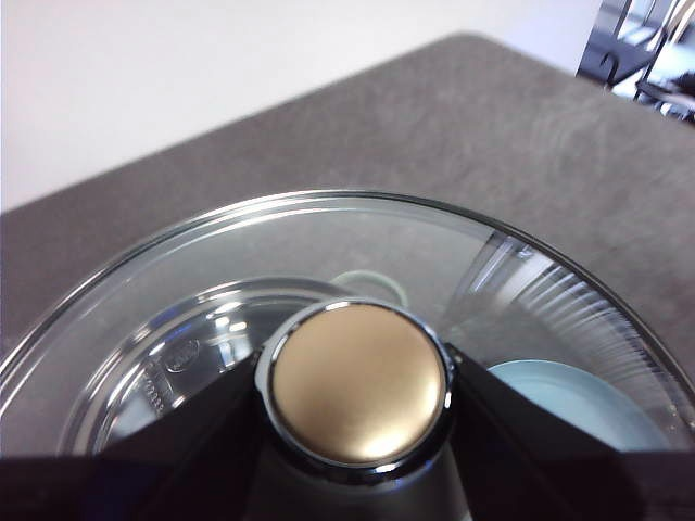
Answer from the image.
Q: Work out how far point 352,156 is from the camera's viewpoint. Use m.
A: 0.714 m
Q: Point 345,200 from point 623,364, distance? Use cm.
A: 12.2 cm
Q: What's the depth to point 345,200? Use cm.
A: 20.8 cm
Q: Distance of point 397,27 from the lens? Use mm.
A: 894 mm
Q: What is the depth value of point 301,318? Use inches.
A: 4.2 in
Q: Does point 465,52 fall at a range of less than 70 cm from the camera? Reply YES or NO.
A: NO
